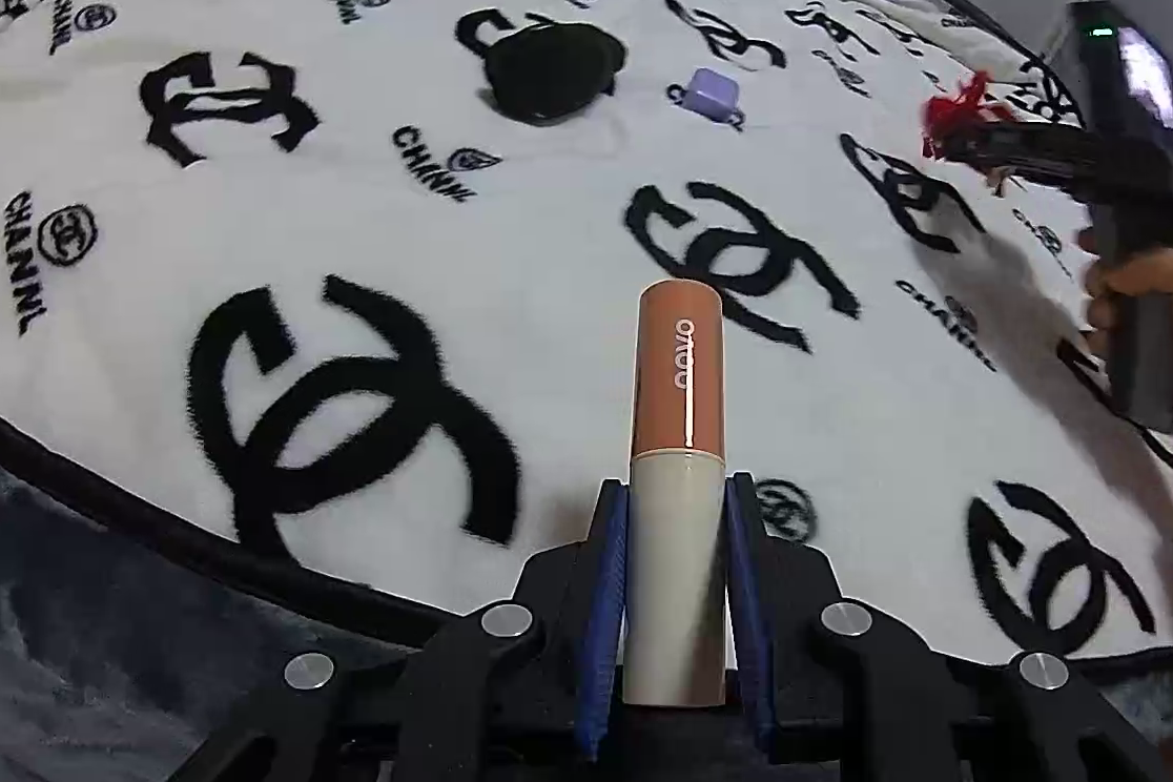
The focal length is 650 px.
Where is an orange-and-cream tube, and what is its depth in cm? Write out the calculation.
Position in the image: (678, 493)
Edges: (629, 492), (724, 495)
Span in the image = sqrt((724 - 629)^2 + (495 - 492)^2) = 95 px
Real span ≈ 1.7 cm
Depth = focal length * real span / span in the image = 650 * 1.7 / 95 = 11.6 cm
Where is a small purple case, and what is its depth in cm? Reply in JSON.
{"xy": [713, 94], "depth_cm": 37.1}
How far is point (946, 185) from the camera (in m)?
0.428
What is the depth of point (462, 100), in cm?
30.5
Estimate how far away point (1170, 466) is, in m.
0.299
